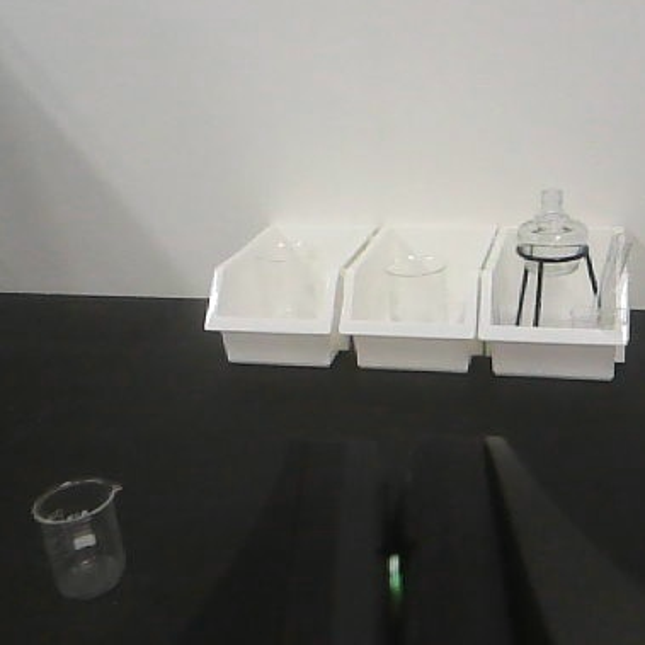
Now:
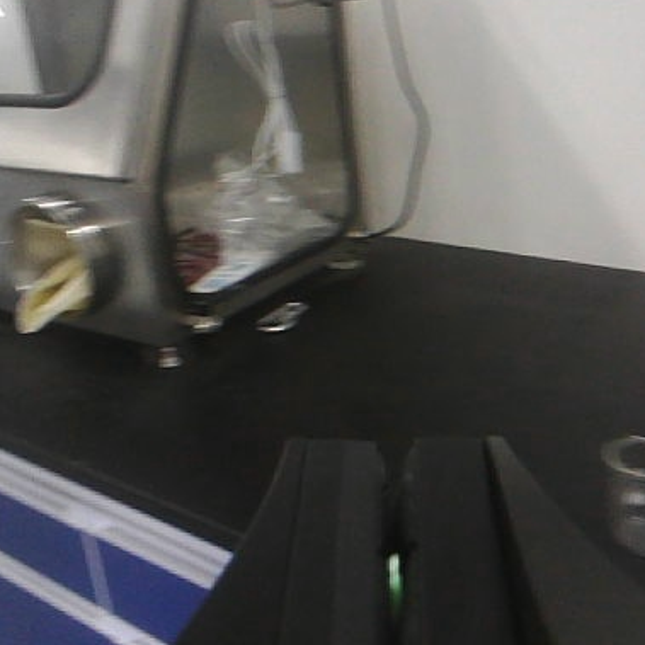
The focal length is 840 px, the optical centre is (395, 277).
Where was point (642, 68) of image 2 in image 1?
[153, 100]
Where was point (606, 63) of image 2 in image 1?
[119, 95]
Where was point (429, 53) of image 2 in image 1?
out of view
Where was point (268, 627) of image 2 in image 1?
on the gripper
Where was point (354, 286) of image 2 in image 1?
out of view
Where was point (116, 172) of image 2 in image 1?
out of view
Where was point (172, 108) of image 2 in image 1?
out of view
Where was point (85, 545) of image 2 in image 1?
out of view
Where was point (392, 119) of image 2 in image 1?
out of view
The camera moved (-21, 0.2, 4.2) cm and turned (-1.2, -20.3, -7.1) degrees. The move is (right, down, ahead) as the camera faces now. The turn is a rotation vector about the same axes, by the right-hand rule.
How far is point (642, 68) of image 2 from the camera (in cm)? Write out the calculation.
In image 1: (153, 100)
Lens distortion: small
Without the rotation = (153, 100) rotated by (1.2, 20.3, 7.1) degrees = (480, 78)
Disparity in x = 480 - 642 = -162 px
Pixels from centre = 480 - 395 = 85 px
Depth = (focal length * move right - pixels from centre * move ahead) / disparity = (840 * (-21) - 85 * 4.2) / (-162) = (-17640 - 357) / (-162) = -17997 / (-162) = 111.1 cm
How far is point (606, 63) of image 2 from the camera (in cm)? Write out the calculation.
In image 1: (119, 95)
Lens distortion: small
Without the rotation = (119, 95) rotated by (1.2, 20.3, 7.1) degrees = (449, 72)
Disparity in x = 449 - 606 = -157 px
Pixels from centre = 449 - 395 = 54 px
Depth = (focal length * move right - pixels from centre * move ahead) / disparity = (840 * (-21) - 54 * 4.2) / (-157) = (-17640 - 226.8) / (-157) = -17866.8 / (-157) = 113.8 cm
